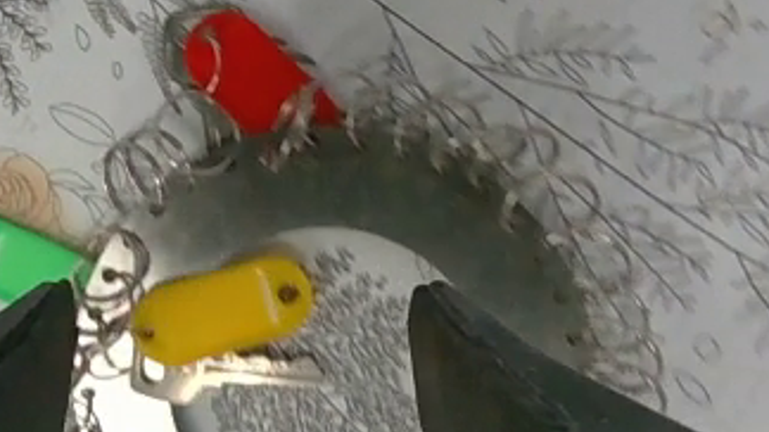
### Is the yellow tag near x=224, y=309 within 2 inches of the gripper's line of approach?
No

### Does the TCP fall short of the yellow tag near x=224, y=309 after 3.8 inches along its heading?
No

